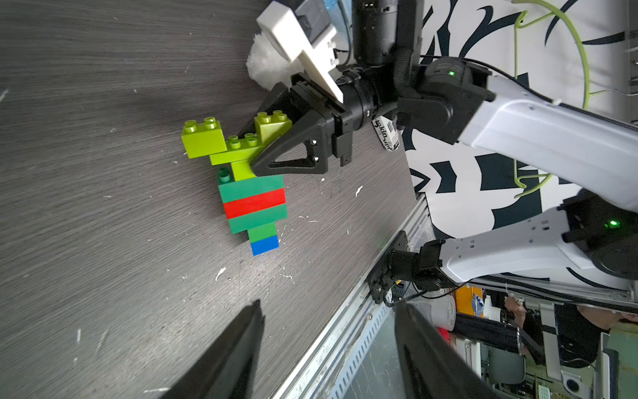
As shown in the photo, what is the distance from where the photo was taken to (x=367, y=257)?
48.8 centimetres

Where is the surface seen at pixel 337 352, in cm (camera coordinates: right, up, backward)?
(2.2, -26.6, -39.4)

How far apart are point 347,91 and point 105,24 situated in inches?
9.13

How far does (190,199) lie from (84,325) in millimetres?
123

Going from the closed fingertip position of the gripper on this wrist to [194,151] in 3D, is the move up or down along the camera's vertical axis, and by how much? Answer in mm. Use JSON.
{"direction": "up", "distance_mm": 82}

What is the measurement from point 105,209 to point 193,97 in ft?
0.449

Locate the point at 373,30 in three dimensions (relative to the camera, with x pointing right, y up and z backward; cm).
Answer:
(4.6, 14.4, -21.2)

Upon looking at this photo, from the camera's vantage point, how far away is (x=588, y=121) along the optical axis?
19.5cm

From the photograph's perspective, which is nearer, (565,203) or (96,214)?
(96,214)

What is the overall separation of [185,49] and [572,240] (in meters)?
0.499

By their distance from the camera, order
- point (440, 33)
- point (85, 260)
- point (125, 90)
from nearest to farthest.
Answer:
point (85, 260), point (125, 90), point (440, 33)

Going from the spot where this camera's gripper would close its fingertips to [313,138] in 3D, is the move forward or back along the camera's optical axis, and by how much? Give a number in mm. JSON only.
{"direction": "forward", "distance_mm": 115}

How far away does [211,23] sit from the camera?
0.907 ft

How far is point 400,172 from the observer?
2.099ft

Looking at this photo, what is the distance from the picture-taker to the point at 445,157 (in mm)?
682

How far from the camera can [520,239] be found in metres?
0.319

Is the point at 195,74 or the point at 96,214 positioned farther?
the point at 195,74

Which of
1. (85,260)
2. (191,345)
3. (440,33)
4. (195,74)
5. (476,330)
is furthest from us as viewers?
(476,330)

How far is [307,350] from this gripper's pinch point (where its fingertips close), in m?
0.314

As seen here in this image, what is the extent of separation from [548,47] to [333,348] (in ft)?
2.403

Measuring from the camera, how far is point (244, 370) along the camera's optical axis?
0.260 ft

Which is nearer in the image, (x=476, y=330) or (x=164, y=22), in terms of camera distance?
(x=164, y=22)

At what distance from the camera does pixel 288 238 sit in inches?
13.32

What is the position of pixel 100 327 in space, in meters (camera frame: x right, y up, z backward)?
(-0.190, -0.107, -0.188)

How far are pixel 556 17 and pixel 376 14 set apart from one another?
0.541 metres

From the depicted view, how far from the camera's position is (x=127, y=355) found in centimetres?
19.9

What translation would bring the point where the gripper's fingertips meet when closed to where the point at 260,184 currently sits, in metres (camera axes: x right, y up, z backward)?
(-0.068, 0.058, -0.141)
